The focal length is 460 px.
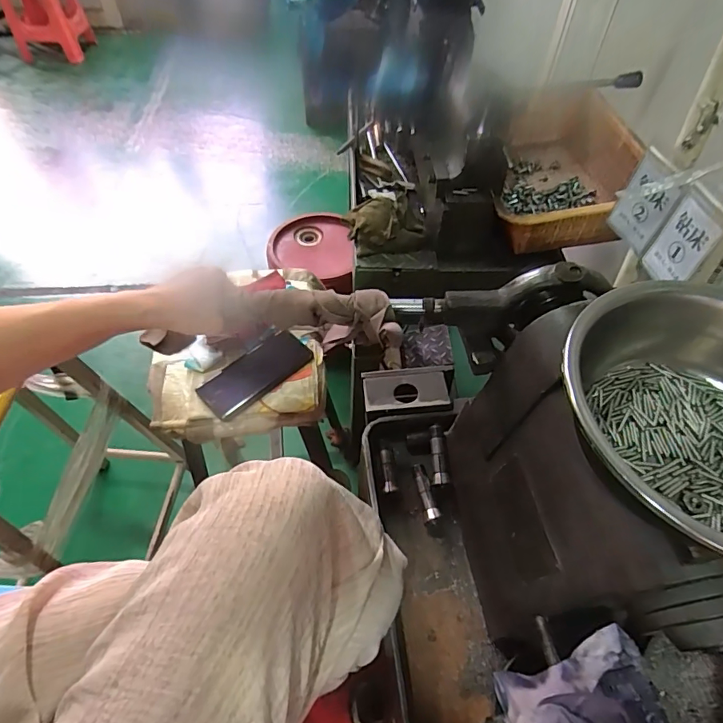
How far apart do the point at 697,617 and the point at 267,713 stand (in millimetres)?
258

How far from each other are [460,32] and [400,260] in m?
0.472

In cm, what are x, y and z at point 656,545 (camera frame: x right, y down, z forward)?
(18.0, 11.2, 28.2)

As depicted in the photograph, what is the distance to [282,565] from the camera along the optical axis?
0.300 m

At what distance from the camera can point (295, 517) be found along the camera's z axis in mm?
314

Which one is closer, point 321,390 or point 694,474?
point 694,474

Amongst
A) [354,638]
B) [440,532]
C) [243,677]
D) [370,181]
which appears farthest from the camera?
[370,181]

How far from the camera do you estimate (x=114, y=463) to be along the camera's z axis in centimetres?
127.5

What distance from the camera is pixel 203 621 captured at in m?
0.280

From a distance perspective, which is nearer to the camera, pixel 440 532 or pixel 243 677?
pixel 243 677

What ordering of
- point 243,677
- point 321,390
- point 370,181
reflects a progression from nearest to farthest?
point 243,677
point 321,390
point 370,181

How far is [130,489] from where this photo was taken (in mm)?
1256

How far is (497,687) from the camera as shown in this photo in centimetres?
29.4

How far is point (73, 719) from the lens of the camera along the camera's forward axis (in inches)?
10.72

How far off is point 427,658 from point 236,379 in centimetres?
42.0

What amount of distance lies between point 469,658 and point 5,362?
492mm

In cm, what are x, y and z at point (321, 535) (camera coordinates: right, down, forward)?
(-2.9, 12.4, 33.0)

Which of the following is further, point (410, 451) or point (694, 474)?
point (410, 451)

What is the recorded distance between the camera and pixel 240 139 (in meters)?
2.399

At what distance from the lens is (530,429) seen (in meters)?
0.395

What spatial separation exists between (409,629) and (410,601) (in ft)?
0.087

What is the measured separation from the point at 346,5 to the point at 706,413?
1.168m

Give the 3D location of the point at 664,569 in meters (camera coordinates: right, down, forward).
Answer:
(0.181, 0.125, 0.277)
